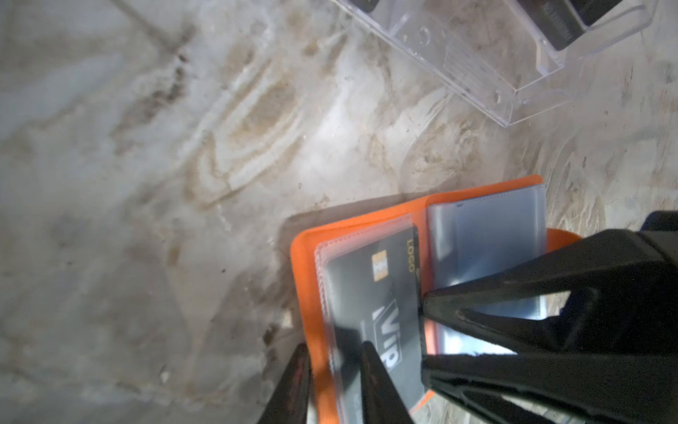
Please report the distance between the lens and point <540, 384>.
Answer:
Around 7.1 cm.
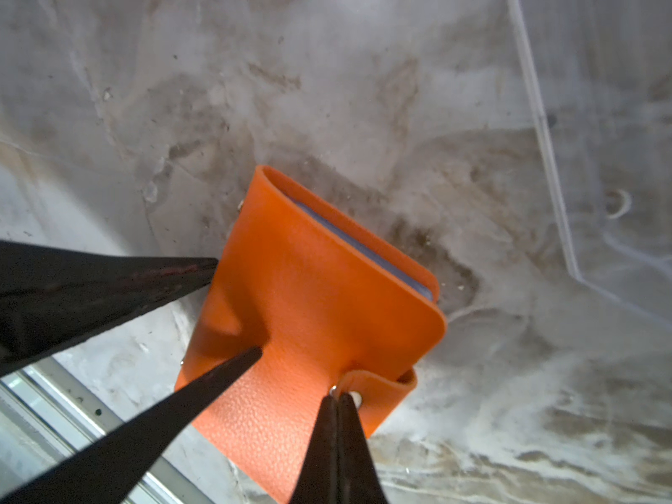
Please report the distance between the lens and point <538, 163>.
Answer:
Around 7.6 cm.
